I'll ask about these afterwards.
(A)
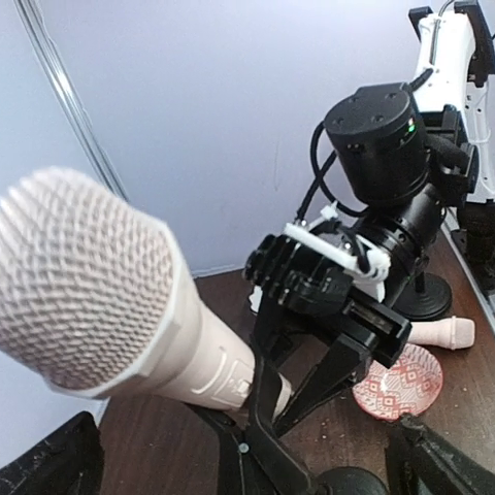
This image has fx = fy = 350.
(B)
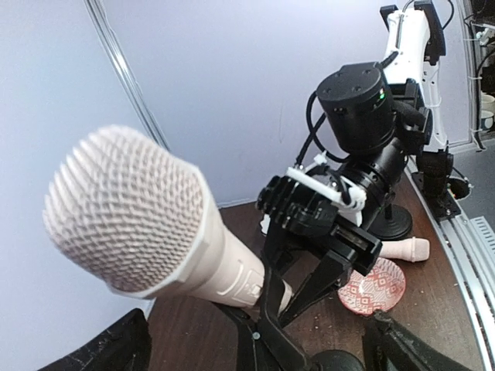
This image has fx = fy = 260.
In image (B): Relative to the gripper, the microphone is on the left.
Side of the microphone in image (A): left.
